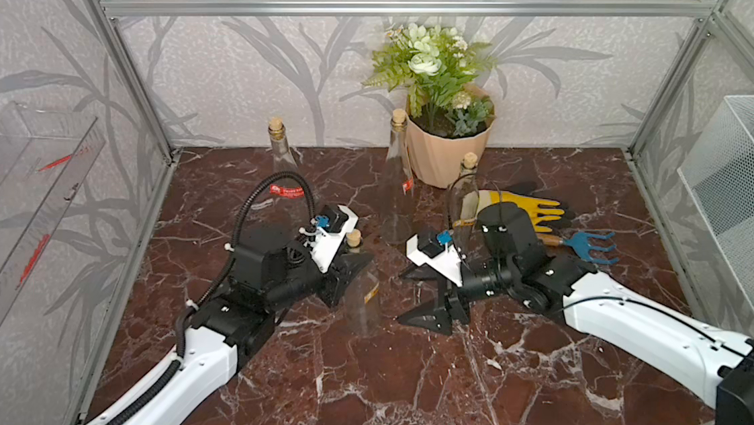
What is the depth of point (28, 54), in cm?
80.4
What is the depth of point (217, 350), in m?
0.55
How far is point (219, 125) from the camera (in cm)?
121.6
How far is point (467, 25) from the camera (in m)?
1.03
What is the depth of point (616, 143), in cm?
127.3
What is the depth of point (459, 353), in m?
0.91
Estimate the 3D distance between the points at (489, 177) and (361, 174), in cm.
30.8
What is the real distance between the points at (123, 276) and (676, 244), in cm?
122.2
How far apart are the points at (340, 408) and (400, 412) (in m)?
0.10
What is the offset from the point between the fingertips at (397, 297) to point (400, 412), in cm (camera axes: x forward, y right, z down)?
8.7, 0.9, 21.3
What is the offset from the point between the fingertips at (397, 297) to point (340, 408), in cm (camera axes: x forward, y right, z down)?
9.5, -9.3, 21.0
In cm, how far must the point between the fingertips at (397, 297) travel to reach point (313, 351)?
25.2
